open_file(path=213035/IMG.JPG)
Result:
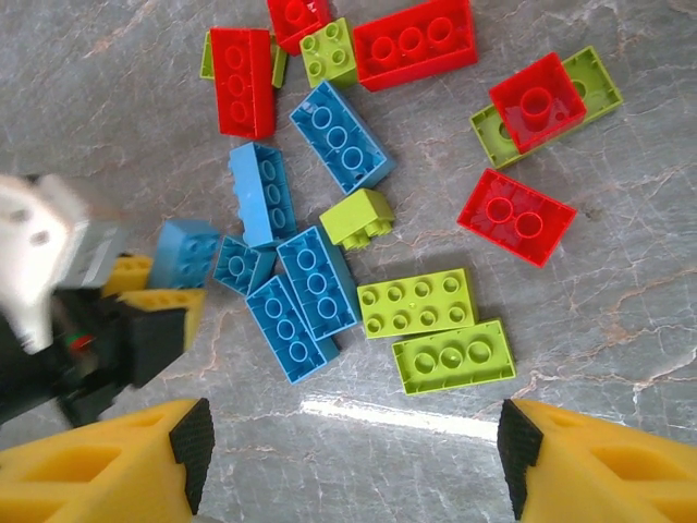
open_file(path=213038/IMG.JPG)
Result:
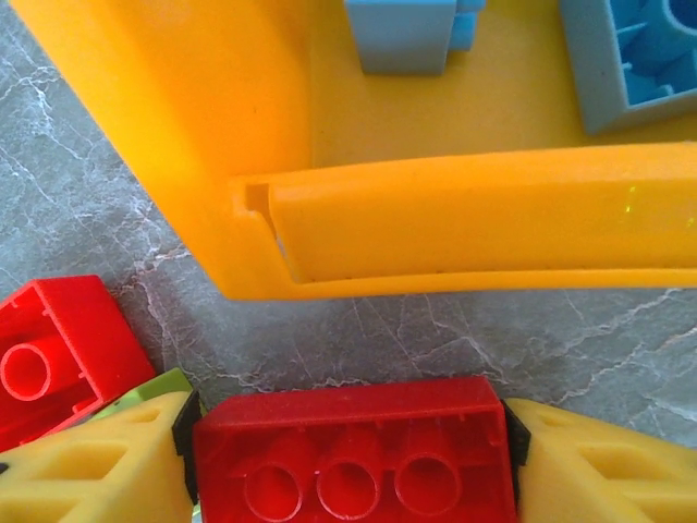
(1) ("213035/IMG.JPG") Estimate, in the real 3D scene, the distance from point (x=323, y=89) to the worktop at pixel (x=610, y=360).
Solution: Around 8.5 in.
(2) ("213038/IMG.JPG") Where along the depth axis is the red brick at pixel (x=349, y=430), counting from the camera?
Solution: Looks like 3.3 in.
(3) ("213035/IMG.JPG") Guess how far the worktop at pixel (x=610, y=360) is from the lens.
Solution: Around 8.5 in.
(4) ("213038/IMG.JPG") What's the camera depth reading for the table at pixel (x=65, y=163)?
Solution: Depth: 4.6 in.
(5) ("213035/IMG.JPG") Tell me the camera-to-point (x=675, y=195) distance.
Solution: 7.9 in or so.
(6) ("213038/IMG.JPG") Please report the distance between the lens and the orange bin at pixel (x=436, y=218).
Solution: 2.5 in.
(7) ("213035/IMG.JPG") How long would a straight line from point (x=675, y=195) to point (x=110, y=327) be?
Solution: Around 11.3 in, point to point.
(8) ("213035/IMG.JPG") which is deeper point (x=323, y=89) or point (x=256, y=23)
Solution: It would be point (x=256, y=23).
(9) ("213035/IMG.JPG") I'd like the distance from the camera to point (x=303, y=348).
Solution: 10.9 in or so.
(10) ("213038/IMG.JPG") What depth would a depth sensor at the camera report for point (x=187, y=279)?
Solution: 4.5 in.
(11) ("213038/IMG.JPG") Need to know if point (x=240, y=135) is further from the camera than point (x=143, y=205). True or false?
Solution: false
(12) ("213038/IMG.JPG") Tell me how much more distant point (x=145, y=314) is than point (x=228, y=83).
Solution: It's 2.1 in farther away.
